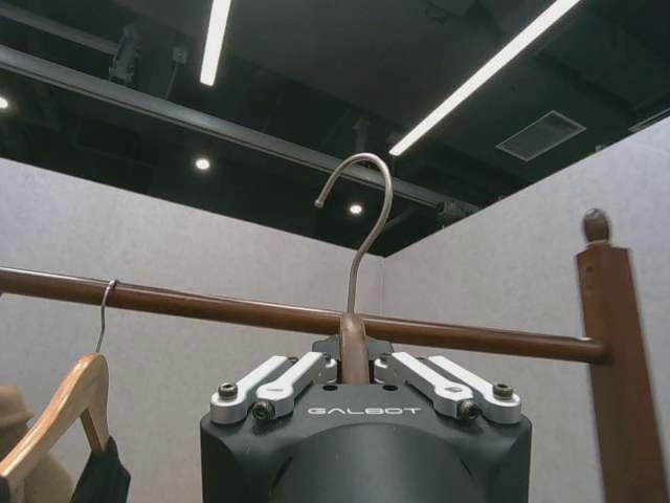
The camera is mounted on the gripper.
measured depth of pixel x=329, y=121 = 4.251 m
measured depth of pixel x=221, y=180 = 3.861 m
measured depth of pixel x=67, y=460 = 1.589 m
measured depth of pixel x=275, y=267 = 2.239 m
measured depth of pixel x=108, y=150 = 3.590 m
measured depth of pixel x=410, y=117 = 3.662 m
